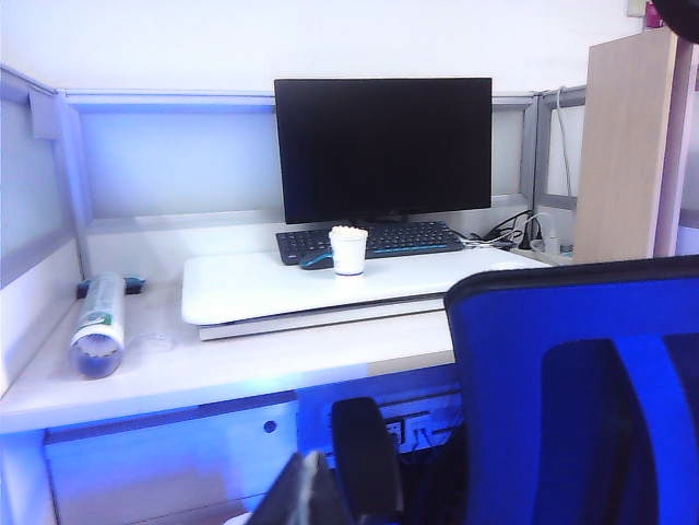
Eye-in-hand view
The spot at (x=95, y=300) nearer to the lens than the spot at (x=107, y=267)? True or false?
true
In three-dimensional space, how far apart are the spot at (x=475, y=115) and the spot at (x=152, y=88) (millimetres)?
771
Depth estimate for the spot at (x=475, y=115), please. (in millimetres)
1200
How far from the camera would you say the spot at (x=362, y=49) is (millimetres)?
1274
Tell me the distance from the camera to the spot at (x=16, y=91). (in millimetres)
823
